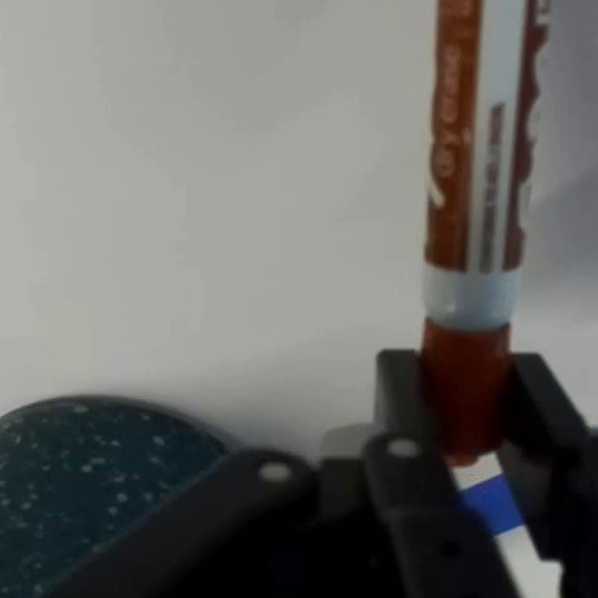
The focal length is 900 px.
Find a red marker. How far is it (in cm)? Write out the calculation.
Pixel: (468, 343)
Edge pixels: (430, 160), (531, 168)
Apparent span = √((531 - 430)² + (168 - 160)²) = 101 px
Actual span ≈ 1.6 cm
Distance = focal length × actual span / apparent span = 900 × 1.6 / 101 = 14.3 cm
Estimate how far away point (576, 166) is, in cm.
18.5
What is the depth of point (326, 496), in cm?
12.3
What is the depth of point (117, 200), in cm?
19.9
